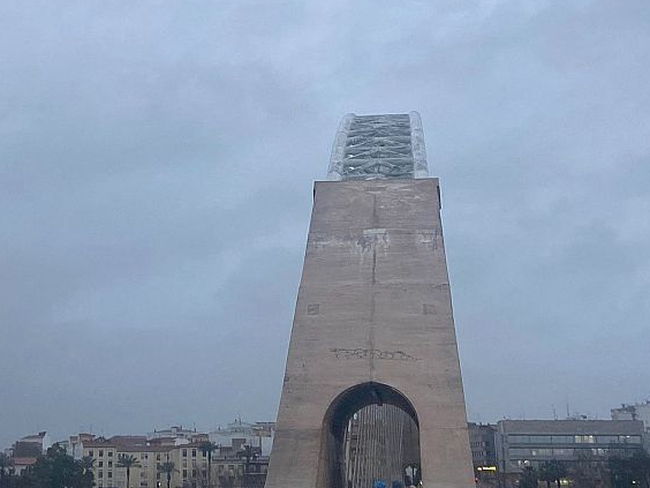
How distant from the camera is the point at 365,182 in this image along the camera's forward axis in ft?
142

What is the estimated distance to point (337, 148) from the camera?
2173 inches

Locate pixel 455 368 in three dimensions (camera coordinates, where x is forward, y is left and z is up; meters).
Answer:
(37.74, -4.29, -4.18)

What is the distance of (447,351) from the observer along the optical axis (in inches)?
1498

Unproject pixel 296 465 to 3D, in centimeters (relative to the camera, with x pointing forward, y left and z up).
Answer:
(3516, 96, -702)

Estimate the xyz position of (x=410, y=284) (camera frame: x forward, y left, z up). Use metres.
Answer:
(39.32, -2.92, -1.43)

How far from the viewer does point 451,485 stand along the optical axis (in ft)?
112

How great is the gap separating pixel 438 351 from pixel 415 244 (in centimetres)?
444

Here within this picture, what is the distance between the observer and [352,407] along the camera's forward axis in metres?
43.2

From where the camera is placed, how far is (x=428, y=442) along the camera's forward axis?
117 ft

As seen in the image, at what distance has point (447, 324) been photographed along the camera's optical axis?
127ft

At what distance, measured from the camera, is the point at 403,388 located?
3721 centimetres

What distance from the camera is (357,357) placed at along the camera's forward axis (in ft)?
125
